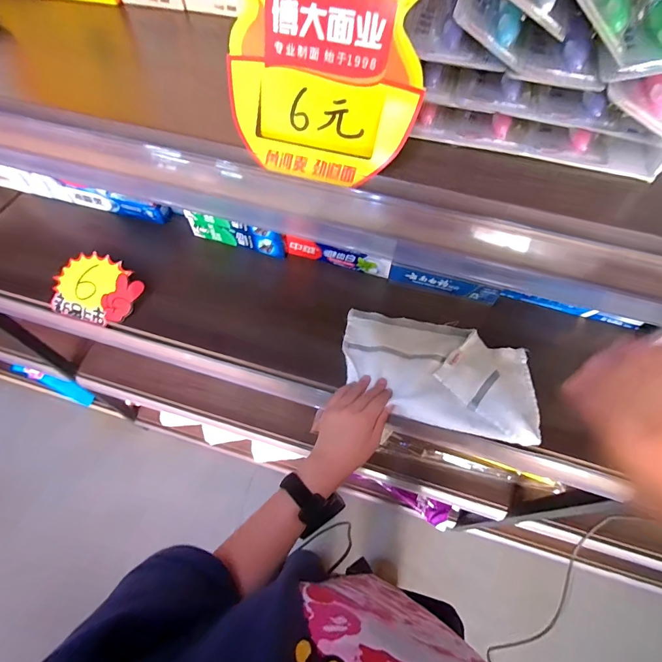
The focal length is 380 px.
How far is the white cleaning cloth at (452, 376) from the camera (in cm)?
56.6
